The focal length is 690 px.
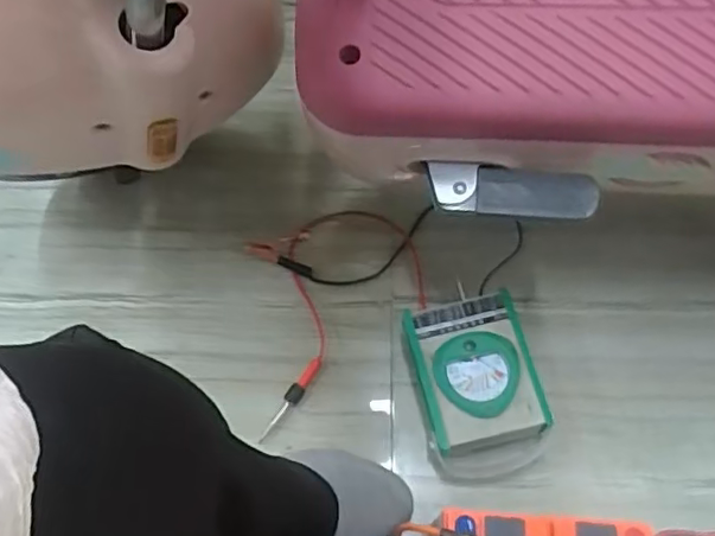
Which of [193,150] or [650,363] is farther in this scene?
[193,150]

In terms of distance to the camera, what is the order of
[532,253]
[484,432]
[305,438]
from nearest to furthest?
[484,432]
[305,438]
[532,253]

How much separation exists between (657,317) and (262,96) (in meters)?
0.610

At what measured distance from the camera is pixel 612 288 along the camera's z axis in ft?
2.726

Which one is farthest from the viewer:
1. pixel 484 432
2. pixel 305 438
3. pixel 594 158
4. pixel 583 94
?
pixel 305 438

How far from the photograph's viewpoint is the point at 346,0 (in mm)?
554

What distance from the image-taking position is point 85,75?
55.9 cm

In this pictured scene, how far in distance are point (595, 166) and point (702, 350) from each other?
0.304 metres

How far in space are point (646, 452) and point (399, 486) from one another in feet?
0.888

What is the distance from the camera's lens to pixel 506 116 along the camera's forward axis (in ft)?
1.735

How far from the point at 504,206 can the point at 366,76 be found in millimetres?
159

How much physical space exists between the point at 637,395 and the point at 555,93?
0.410m

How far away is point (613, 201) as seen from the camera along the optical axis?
0.885 metres

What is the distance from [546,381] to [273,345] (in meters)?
0.312

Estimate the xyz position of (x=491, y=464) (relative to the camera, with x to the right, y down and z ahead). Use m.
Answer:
(0.141, 0.206, 0.724)

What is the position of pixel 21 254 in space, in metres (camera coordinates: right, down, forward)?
(-0.436, -0.018, 0.888)

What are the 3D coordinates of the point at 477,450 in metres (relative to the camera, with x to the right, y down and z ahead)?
(0.127, 0.193, 0.729)

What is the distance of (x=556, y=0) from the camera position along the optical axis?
0.532m

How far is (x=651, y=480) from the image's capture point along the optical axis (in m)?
0.720

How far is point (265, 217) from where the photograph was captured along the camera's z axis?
0.892m

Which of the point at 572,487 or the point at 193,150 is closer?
the point at 572,487

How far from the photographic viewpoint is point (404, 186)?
34.91 inches
